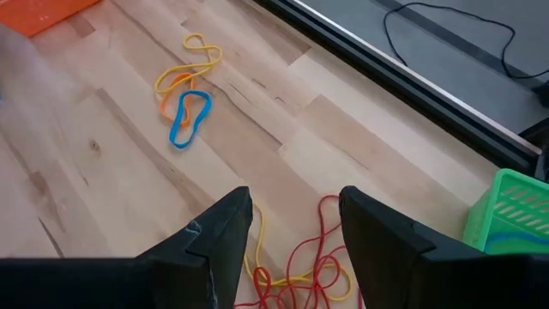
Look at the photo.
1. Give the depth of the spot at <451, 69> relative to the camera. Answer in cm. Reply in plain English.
From the viewpoint of this photo, the spot at <451, 69> is 129.4 cm away.
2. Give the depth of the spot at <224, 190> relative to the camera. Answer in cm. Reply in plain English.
In camera coordinates, the spot at <224, 190> has a depth of 27.8 cm.
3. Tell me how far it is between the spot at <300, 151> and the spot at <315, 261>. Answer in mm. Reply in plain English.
A string stretched from the spot at <300, 151> to the spot at <315, 261> would measure 106 mm.
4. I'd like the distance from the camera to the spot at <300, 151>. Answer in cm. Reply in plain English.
In this image, the depth of the spot at <300, 151> is roughly 28.8 cm.
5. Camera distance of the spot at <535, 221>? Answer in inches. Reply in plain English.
Measured from the camera, the spot at <535, 221> is 9.0 in away.
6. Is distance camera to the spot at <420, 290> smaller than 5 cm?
no
